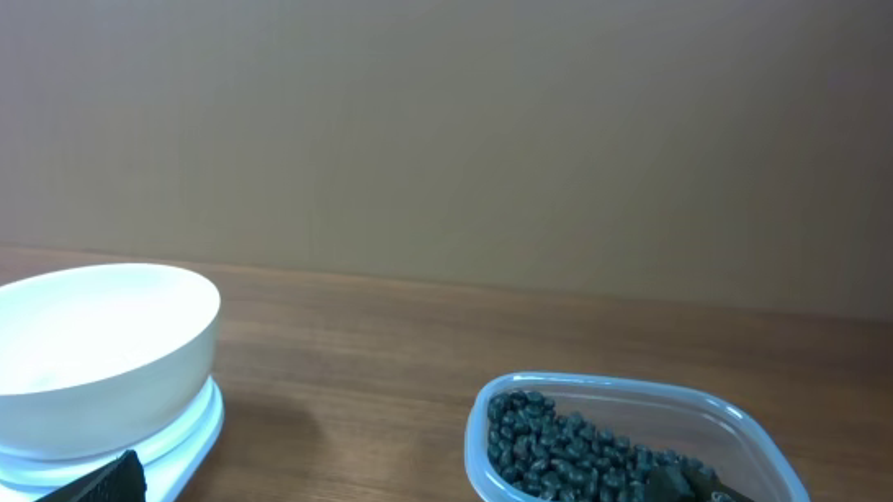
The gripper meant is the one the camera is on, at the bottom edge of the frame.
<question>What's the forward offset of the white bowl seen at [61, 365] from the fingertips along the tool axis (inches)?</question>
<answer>9.8 inches in the pointing direction.</answer>
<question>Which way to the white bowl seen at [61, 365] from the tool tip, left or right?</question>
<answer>Going by the photo, left.</answer>
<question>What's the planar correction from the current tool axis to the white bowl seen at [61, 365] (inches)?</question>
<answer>It's 9.8 inches left and 5.3 inches down in the gripper's frame.</answer>
